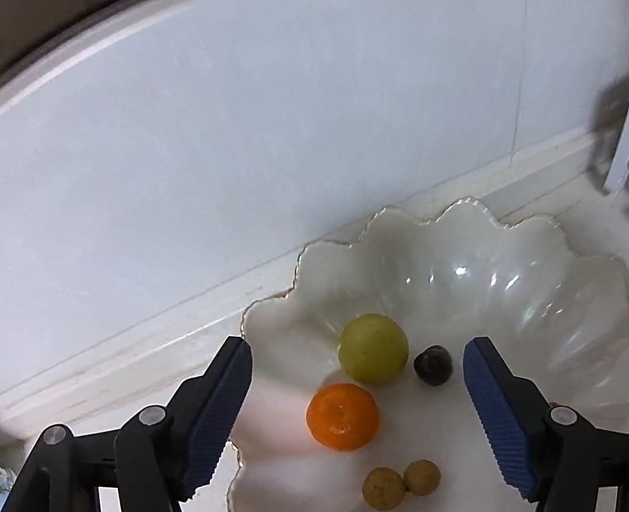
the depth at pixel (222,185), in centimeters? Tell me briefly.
The camera is separated from pixel (222,185) by 21.9 cm.
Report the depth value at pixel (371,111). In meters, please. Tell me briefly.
Pixel (371,111) has a depth from the camera of 0.224 m.
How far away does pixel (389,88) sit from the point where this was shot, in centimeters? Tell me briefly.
The distance between the lens and pixel (389,88) is 21.6 cm.
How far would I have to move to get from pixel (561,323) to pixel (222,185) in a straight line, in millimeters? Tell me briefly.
The Euclidean distance from pixel (561,323) to pixel (222,185) measures 254 mm.
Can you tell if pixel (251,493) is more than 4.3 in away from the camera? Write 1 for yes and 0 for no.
1
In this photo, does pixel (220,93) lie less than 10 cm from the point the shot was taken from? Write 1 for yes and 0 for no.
0
